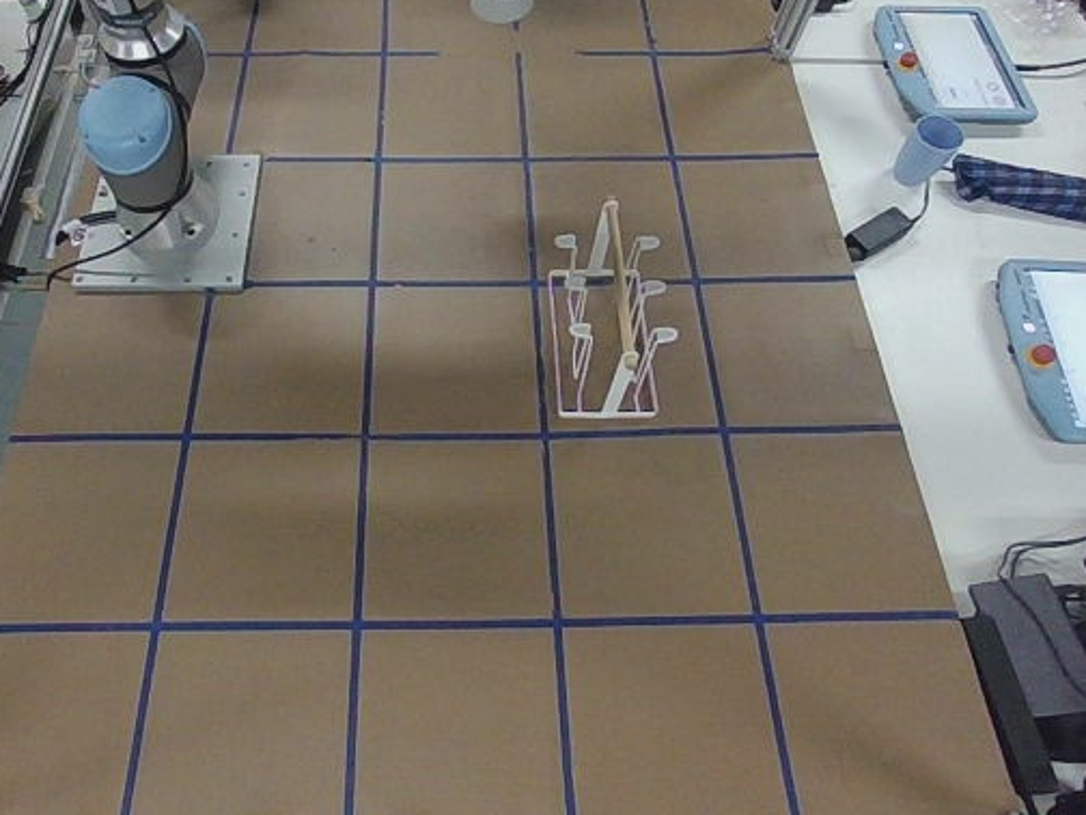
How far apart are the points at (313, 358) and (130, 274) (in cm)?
31.1
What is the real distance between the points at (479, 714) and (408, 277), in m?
0.595
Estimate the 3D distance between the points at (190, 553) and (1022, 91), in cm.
158.8
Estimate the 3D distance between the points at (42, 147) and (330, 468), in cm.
182.4
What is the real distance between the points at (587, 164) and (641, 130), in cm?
12.0
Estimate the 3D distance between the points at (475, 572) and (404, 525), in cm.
10.6
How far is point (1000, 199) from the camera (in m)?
1.324
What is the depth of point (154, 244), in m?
1.172
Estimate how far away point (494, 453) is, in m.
1.051
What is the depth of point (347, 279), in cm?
118.5
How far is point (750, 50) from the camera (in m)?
1.409
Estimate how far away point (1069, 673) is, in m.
0.899
